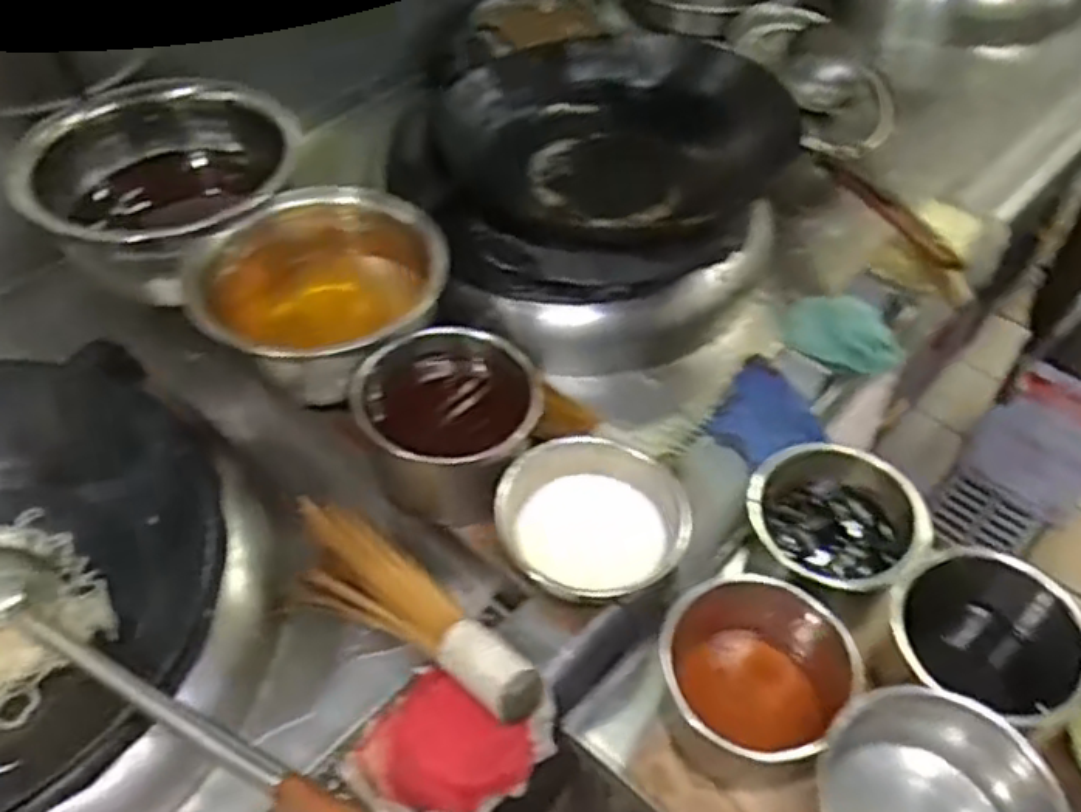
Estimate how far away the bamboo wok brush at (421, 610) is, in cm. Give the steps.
Opposite edges: (299, 500), (536, 709)
True size across the line of sight: about 28.9 cm
Size in the image = sqrt((536 - 299)^2 + (709 - 500)^2) = 316 px
Focal length: about 920 px
Distance from the camera = focal length * true size / size in the image = 920 * 28.9 / 316 = 84.1 cm
